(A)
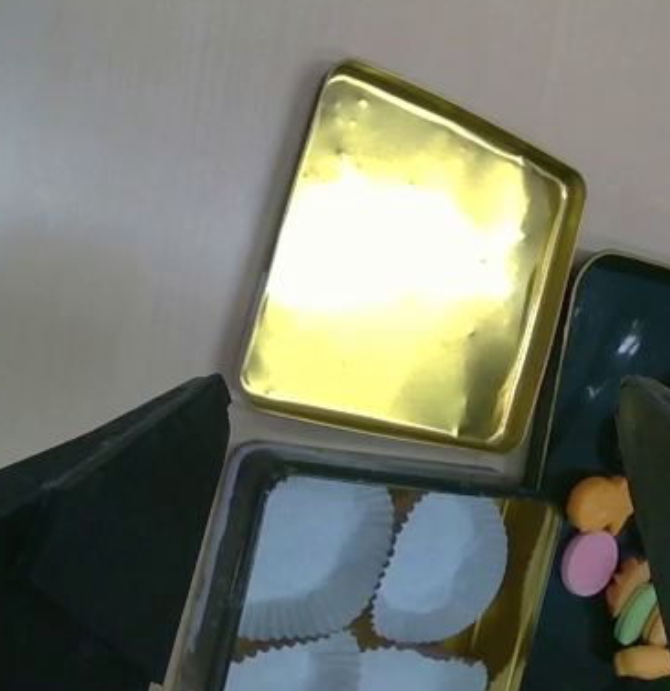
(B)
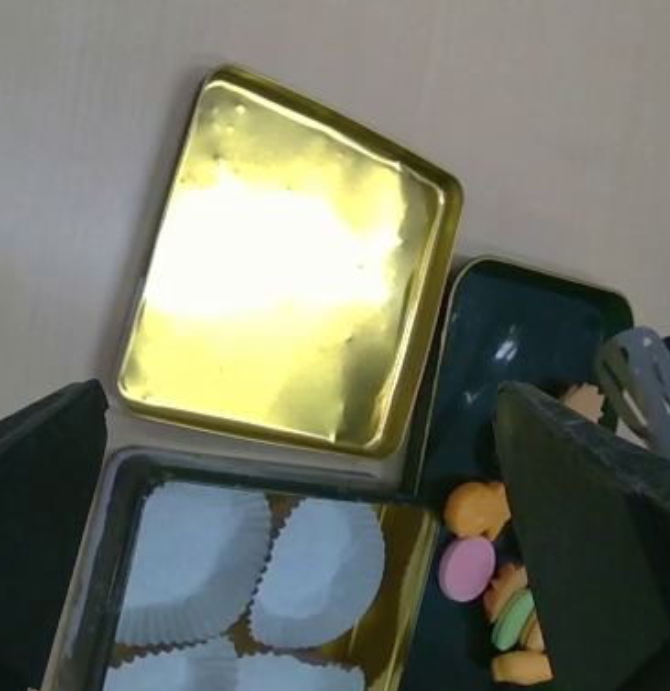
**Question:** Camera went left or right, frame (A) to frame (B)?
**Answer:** right

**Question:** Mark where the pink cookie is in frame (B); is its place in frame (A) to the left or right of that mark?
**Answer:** right

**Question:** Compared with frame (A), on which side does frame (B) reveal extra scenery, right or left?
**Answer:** right

